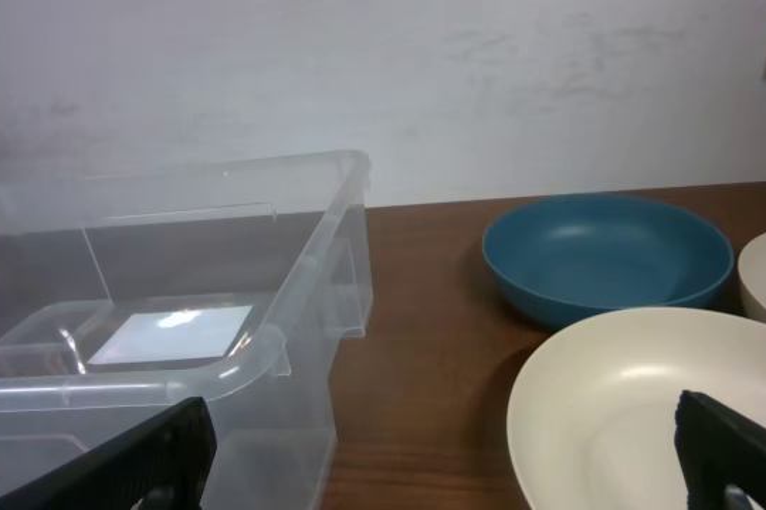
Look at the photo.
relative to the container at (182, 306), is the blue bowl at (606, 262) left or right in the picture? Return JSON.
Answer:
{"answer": "right"}
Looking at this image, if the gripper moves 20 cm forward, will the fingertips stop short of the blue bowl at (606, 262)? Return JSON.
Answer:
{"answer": true}
